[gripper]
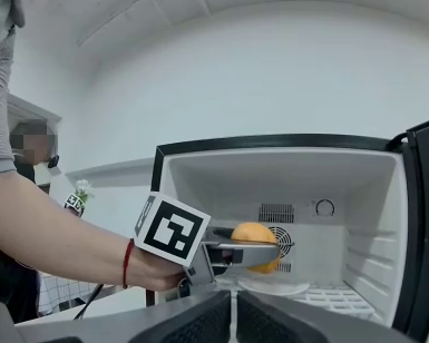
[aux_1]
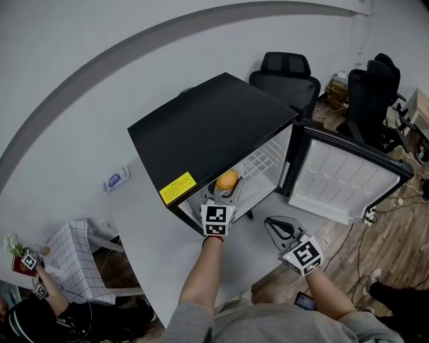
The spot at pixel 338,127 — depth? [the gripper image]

About 80.8 centimeters.

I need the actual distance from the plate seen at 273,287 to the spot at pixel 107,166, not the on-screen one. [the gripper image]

About 162.7 centimeters.

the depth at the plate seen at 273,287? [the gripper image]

About 25.4 centimeters.

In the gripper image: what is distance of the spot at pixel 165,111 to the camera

About 128.4 centimeters.

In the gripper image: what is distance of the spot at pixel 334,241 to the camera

About 31.9 centimeters.

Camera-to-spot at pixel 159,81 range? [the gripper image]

About 144.4 centimeters.

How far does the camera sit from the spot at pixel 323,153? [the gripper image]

About 20.9 centimeters.

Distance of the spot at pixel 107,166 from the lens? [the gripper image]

About 143.2 centimeters.

